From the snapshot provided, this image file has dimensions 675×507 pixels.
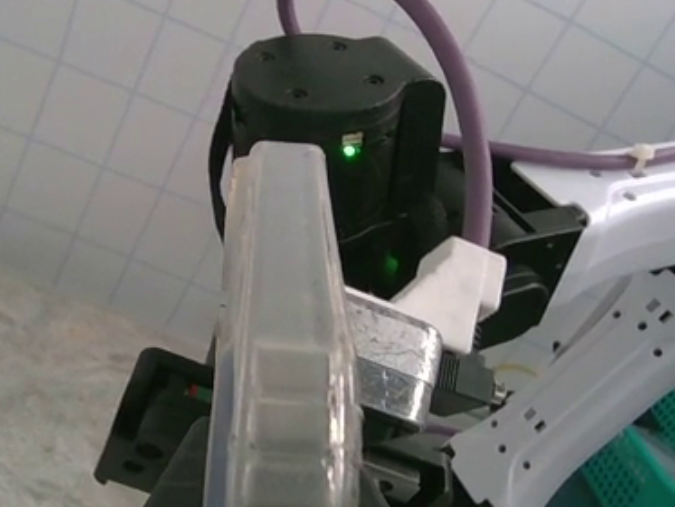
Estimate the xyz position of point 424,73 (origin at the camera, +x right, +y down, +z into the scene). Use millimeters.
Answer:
(29, -62, 244)

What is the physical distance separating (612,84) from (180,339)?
0.507m

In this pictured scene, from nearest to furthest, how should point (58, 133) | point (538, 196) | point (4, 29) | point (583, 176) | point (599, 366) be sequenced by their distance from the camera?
1. point (538, 196)
2. point (583, 176)
3. point (599, 366)
4. point (4, 29)
5. point (58, 133)

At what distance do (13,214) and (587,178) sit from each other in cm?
58.6

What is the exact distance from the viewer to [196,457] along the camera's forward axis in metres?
0.079

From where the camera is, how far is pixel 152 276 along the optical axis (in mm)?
769

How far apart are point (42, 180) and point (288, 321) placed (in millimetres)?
705

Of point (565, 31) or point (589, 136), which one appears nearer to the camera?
point (565, 31)

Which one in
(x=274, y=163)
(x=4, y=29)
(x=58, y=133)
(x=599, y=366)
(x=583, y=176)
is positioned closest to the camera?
(x=274, y=163)

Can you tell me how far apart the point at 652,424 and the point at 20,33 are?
3.020 ft

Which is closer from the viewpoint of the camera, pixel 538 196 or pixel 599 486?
pixel 538 196

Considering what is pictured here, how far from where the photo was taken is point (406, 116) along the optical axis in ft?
0.800

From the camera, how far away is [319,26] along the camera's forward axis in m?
0.661

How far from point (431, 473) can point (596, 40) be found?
598 mm

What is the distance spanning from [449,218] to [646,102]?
1.806ft

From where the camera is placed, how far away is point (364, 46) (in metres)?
0.256

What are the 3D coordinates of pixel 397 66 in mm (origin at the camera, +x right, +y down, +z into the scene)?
(20, -65, 246)

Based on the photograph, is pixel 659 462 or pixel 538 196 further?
pixel 659 462

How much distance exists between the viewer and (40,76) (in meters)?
0.646

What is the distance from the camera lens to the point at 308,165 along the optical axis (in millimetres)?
92

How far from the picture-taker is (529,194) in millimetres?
325

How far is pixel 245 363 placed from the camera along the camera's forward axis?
2.39 inches

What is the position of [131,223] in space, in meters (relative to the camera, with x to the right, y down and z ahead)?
(-0.219, -0.032, 0.734)
